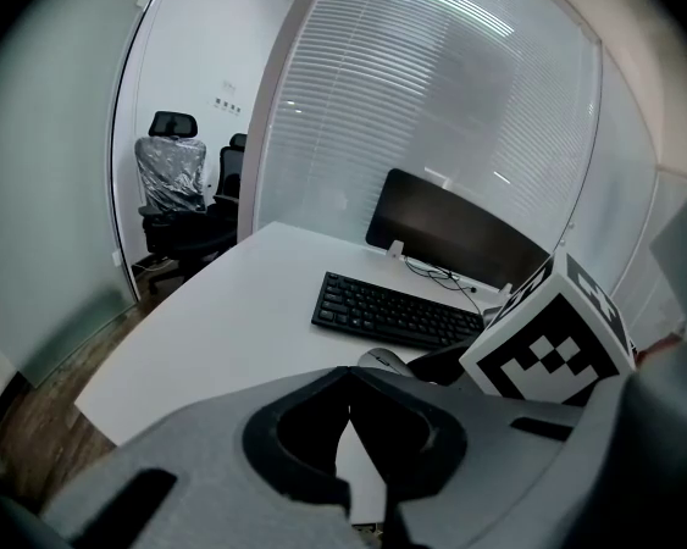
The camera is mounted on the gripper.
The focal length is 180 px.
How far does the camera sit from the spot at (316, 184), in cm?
About 53.1 centimetres from the camera.
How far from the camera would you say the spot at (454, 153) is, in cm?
45.8 centimetres.
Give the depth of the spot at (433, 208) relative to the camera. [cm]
Approximately 49.7 centimetres.
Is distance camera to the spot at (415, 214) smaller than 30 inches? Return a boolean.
True
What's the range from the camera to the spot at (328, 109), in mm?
About 429 millimetres from the camera.
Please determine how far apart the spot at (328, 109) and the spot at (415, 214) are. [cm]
Close to 40.2 centimetres.
